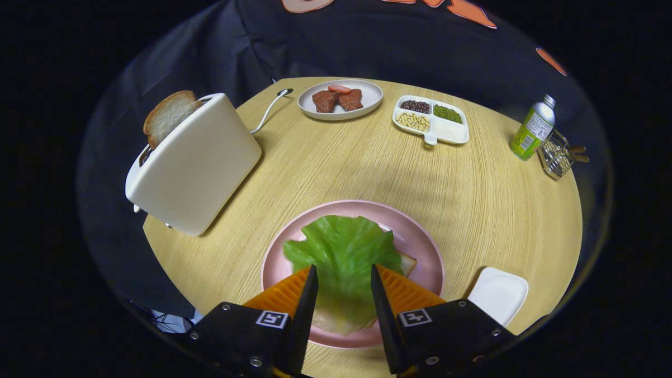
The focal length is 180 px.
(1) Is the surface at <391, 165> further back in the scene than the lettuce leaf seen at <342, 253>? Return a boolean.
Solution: True
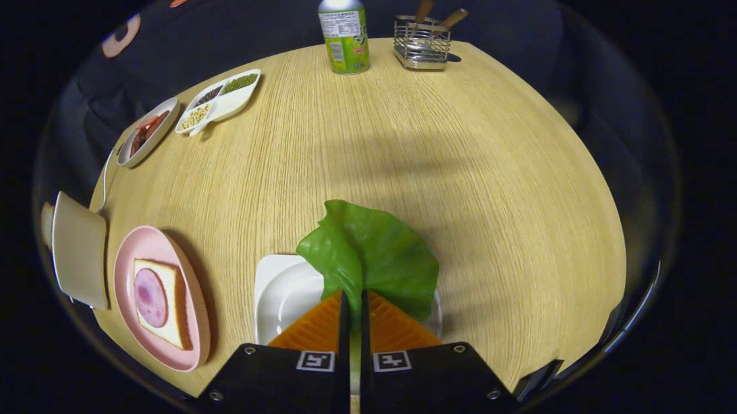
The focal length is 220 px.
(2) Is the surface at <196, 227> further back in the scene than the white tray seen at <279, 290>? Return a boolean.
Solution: True
